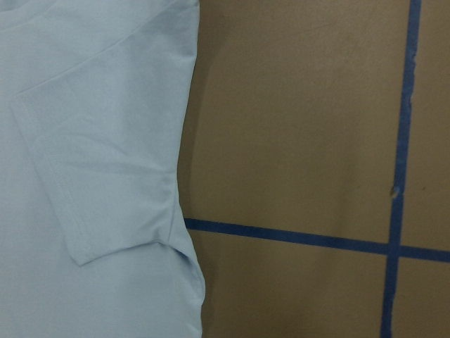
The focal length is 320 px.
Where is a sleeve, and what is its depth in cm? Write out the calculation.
Location: (100, 126)
Opposite edges: (102, 51), (171, 222)
Size in the image = √((171 - 102)² + (222 - 51)²) = 184 px
True size ≈ 18.2 cm
Depth = focal length × true size / size in the image = 320 × 18.2 / 184 = 31.7 cm
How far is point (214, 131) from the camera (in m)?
0.306
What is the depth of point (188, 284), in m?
0.294
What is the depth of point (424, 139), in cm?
28.6
